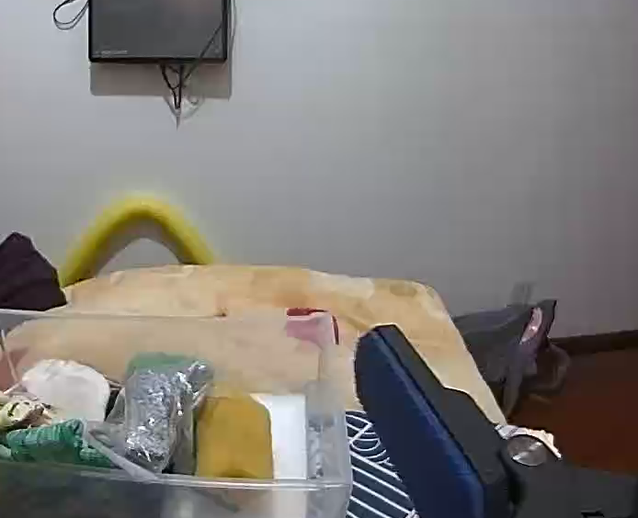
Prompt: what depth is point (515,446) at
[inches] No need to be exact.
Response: Close to 4 in.

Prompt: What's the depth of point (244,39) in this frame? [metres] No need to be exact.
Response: Point (244,39) sits about 1.54 m away.

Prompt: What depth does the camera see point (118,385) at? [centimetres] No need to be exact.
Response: The camera is 40 cm from point (118,385).

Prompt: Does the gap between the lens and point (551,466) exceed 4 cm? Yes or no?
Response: Yes

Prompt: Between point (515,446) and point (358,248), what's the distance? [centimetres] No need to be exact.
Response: Close to 171 cm.

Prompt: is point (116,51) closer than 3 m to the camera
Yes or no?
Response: Yes

